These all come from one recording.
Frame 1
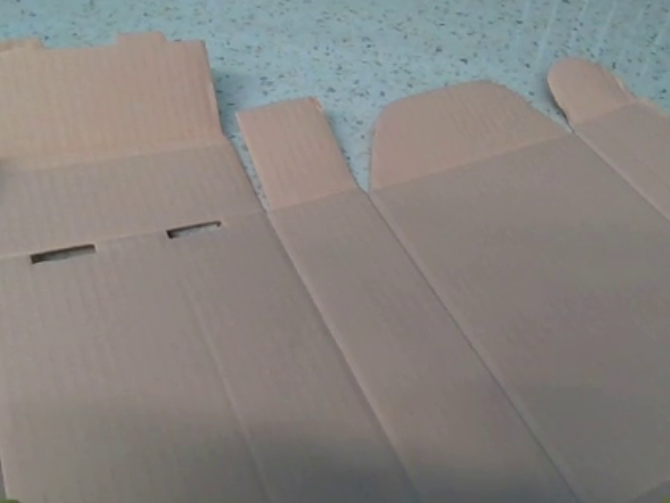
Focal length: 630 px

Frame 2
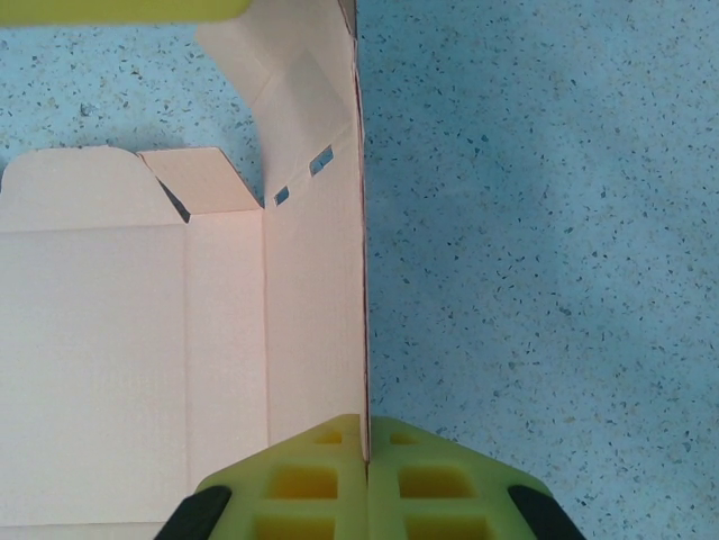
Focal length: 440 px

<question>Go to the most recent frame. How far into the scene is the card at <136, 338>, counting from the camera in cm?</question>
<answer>22.1 cm</answer>
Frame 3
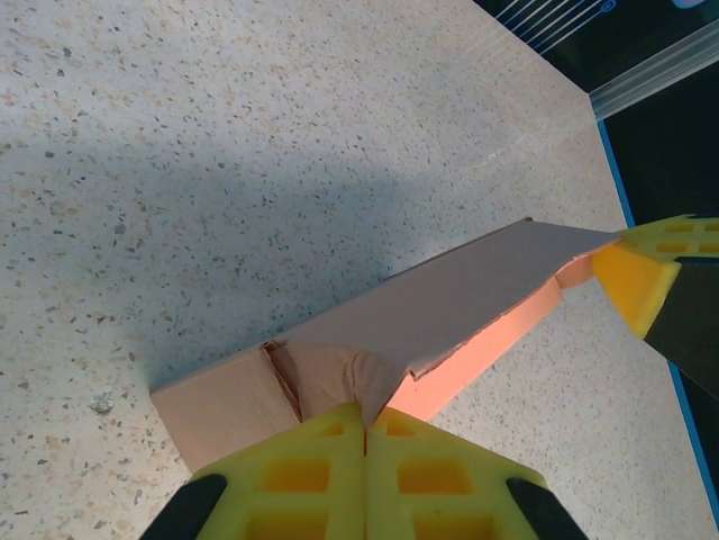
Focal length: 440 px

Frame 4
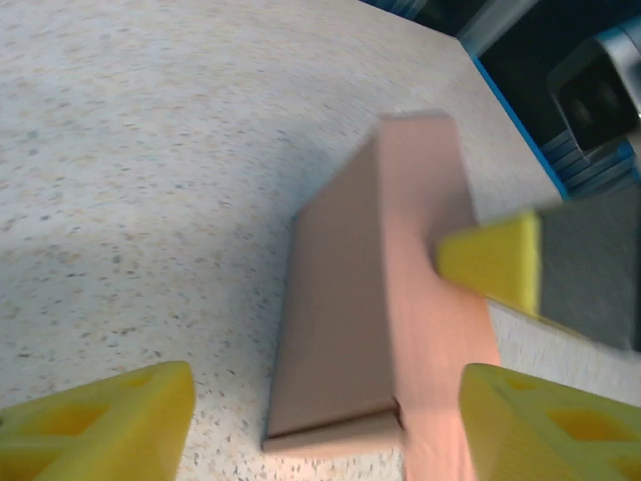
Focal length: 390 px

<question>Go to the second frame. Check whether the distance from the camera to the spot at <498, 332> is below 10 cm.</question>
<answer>no</answer>
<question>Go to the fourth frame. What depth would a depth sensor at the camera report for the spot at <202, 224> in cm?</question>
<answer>24.1 cm</answer>
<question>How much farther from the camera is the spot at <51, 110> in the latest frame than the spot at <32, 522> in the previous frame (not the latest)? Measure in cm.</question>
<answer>8.0 cm</answer>
